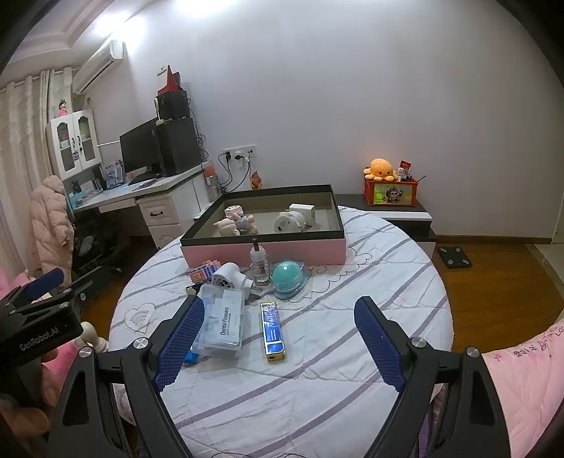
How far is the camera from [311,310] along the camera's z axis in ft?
0.860

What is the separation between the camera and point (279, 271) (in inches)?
12.01

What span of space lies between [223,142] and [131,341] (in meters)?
1.471

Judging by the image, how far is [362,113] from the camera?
1124mm

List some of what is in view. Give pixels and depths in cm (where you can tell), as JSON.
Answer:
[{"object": "teal dome", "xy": [289, 278], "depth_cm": 29.4}, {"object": "small glass bottle", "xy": [259, 267]}, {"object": "white plug", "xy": [229, 277], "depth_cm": 27.7}, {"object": "round table", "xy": [317, 387], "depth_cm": 17.2}, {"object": "orange box", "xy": [389, 192], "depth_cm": 114.7}, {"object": "clear dental floss case", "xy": [221, 323]}]

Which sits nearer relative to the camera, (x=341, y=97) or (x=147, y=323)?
(x=147, y=323)

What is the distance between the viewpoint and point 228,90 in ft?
3.929

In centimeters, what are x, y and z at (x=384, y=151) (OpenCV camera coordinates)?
(69.8, -59.2, 122.0)

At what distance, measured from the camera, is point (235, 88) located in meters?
1.185

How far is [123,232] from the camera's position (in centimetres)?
211.2

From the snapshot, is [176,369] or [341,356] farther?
[341,356]

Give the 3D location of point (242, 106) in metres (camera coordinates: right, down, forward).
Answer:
(-0.239, -0.915, 1.251)

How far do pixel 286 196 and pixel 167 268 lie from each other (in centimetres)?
32.2

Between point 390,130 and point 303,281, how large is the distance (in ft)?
4.344

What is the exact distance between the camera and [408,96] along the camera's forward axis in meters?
0.971

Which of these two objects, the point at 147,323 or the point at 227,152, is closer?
the point at 147,323

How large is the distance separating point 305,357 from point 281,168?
54.42 inches

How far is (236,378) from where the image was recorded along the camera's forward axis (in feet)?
0.627
